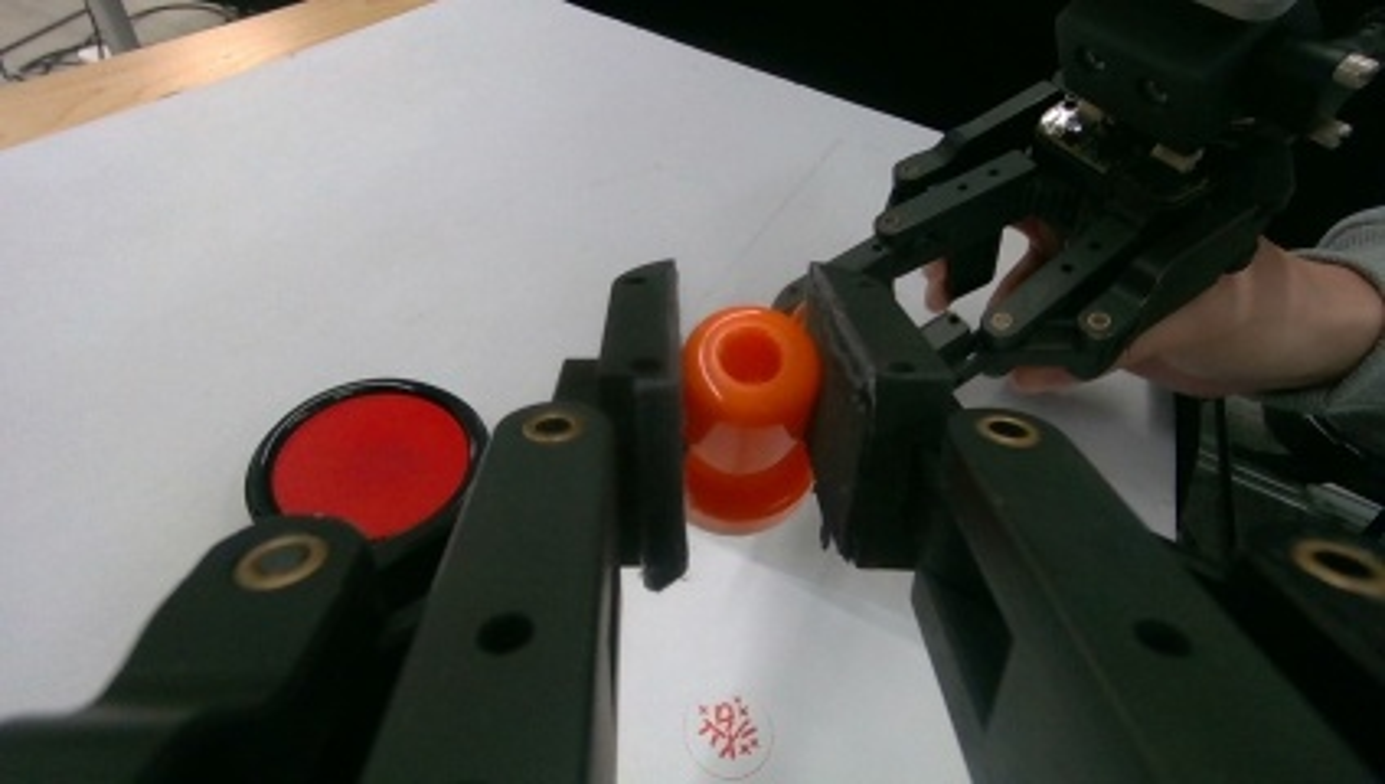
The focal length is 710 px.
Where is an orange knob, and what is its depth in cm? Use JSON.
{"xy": [752, 370], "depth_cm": 10.0}
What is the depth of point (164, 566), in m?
0.194
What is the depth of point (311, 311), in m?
0.268
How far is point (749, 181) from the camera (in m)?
0.384
